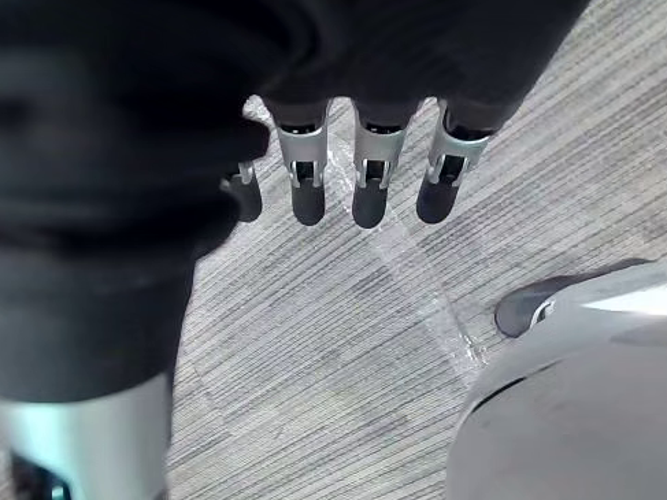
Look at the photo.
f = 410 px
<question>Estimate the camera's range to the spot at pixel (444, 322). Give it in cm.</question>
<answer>The camera is 59.0 centimetres from the spot at pixel (444, 322).</answer>
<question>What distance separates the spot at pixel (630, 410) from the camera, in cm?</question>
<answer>Around 15.6 centimetres.</answer>
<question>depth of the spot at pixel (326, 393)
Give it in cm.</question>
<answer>It's roughly 63.1 centimetres from the lens.</answer>
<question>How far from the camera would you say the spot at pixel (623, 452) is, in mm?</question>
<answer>Roughly 138 millimetres from the viewpoint.</answer>
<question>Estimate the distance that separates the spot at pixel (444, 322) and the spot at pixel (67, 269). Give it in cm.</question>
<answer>Just about 58.3 centimetres.</answer>
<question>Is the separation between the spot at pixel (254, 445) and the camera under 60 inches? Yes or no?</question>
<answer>yes</answer>
